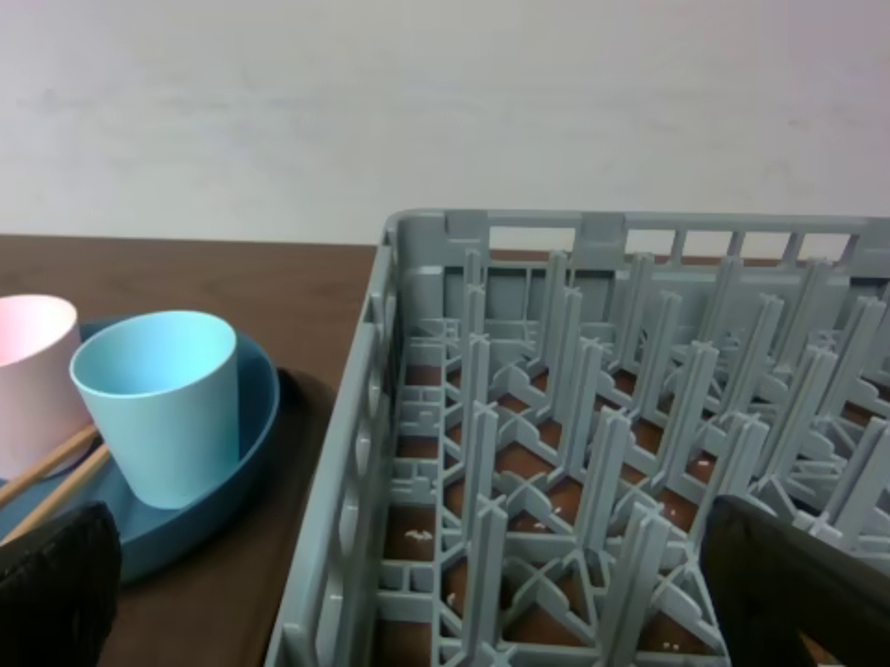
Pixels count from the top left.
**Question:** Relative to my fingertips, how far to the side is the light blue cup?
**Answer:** left: 13.0 cm

